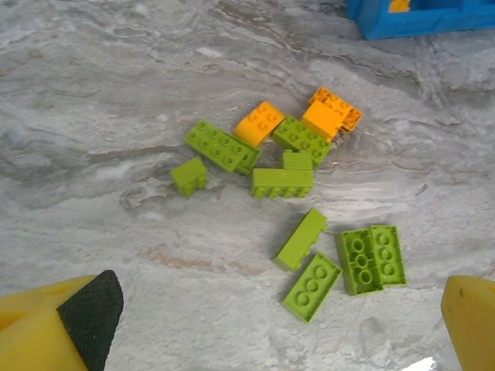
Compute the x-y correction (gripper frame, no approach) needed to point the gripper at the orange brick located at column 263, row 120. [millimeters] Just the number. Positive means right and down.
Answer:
-17, +42
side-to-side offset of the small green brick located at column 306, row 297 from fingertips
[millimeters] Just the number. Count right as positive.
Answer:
+29
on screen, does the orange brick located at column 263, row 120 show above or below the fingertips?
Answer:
above
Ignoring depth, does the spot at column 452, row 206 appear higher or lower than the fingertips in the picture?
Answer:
higher
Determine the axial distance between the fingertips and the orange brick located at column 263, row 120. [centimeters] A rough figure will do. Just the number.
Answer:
30
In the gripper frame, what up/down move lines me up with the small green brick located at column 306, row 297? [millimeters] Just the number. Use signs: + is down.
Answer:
+182
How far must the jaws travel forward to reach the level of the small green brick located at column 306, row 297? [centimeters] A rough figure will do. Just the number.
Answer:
17
